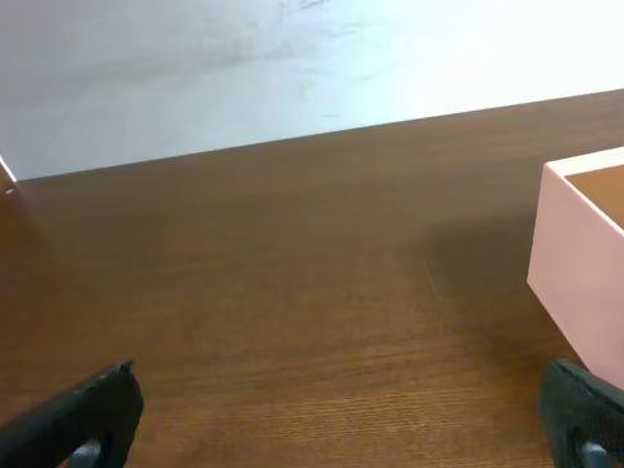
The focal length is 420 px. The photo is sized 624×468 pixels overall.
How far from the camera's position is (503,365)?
0.860 ft

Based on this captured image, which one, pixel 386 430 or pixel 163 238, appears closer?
pixel 386 430

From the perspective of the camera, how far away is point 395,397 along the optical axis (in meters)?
0.263

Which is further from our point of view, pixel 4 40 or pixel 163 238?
pixel 4 40

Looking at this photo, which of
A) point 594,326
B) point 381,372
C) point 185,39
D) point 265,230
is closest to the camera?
point 594,326

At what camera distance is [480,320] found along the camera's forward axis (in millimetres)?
295

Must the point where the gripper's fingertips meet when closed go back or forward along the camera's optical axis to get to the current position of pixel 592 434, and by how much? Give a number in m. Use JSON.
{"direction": "back", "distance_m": 0.022}

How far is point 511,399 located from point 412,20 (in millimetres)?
466

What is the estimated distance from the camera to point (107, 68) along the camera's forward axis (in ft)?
1.945

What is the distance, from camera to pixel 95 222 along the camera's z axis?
539mm

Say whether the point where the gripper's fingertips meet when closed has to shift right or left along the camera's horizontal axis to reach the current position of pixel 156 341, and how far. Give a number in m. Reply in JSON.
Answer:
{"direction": "left", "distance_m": 0.131}

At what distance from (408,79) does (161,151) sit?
382mm

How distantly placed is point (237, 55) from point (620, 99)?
51.3 cm

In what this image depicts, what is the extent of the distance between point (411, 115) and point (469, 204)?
23.7 centimetres

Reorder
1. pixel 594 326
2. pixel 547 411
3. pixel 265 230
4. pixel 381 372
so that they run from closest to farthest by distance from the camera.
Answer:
1. pixel 547 411
2. pixel 594 326
3. pixel 381 372
4. pixel 265 230

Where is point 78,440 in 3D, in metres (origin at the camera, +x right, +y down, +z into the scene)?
(-0.041, 0.037, 0.078)

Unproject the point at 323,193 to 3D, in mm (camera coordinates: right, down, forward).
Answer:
(14, -47, 487)

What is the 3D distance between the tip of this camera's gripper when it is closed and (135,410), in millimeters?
46

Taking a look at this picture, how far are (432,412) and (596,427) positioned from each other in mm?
193

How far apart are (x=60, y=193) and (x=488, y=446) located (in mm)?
643

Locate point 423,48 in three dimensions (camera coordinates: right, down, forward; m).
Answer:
(0.146, -0.244, 0.544)

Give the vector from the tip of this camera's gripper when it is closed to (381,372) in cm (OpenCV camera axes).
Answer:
(4.1, 5.9, 18.4)

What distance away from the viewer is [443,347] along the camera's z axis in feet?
0.932

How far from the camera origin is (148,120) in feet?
2.078

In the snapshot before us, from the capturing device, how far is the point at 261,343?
0.322 meters

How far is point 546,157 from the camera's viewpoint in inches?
17.69

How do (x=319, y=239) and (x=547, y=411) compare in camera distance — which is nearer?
(x=547, y=411)
